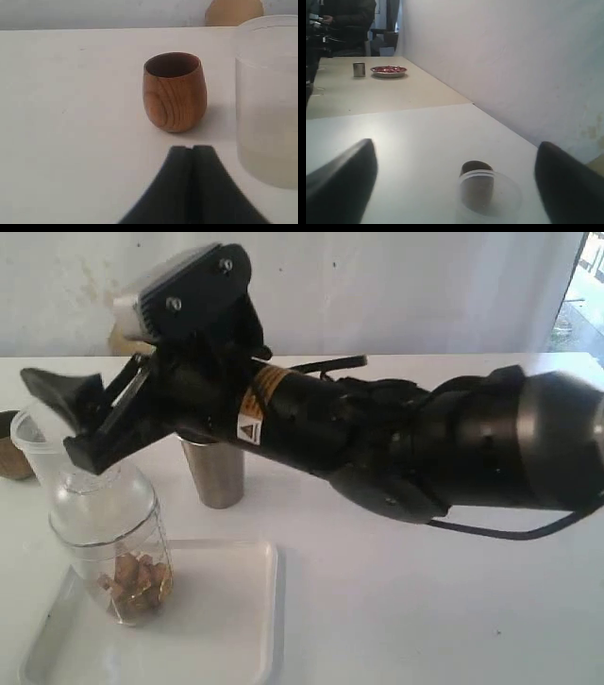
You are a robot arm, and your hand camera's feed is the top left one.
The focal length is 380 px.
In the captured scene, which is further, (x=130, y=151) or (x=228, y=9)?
(x=228, y=9)

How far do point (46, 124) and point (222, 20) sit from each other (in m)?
0.39

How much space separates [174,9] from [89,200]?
0.44 meters

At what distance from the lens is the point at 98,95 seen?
0.53 meters

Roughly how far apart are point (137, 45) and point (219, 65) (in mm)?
160

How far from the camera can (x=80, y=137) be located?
1.519 feet

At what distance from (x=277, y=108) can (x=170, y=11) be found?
441mm

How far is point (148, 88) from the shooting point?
419 millimetres

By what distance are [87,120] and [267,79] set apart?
0.25 m

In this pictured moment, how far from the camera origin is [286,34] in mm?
320

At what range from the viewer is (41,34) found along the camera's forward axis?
733mm

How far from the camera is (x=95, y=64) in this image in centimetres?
60.9

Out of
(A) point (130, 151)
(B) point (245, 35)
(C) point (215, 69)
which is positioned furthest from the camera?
(C) point (215, 69)

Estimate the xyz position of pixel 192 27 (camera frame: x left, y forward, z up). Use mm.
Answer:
(-82, 720, 163)

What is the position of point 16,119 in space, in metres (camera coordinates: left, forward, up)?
(0.166, 0.507, -0.008)

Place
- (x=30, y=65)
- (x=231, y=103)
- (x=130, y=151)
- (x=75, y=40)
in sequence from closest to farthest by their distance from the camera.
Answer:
1. (x=130, y=151)
2. (x=231, y=103)
3. (x=30, y=65)
4. (x=75, y=40)

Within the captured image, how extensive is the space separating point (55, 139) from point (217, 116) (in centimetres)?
19.3

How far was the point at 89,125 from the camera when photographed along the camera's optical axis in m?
0.48

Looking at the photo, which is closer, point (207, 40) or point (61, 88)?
point (61, 88)

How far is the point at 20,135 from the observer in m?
0.48

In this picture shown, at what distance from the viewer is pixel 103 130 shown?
46.9 cm

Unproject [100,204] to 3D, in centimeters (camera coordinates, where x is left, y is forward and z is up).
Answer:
(4.5, 38.2, -8.6)
